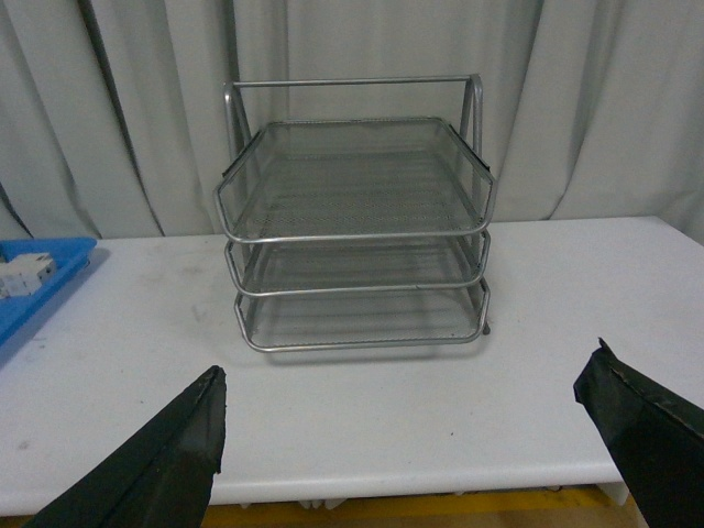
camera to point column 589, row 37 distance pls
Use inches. Roughly 23.3 in.
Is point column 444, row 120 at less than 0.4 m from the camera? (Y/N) N
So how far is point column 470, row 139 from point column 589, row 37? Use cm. Around 20.1 cm, point to point.
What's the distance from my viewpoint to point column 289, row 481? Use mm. Close to 362 mm.
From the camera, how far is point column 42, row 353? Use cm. Looks like 50.2 cm.
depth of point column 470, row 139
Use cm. It's about 64.8 cm away.
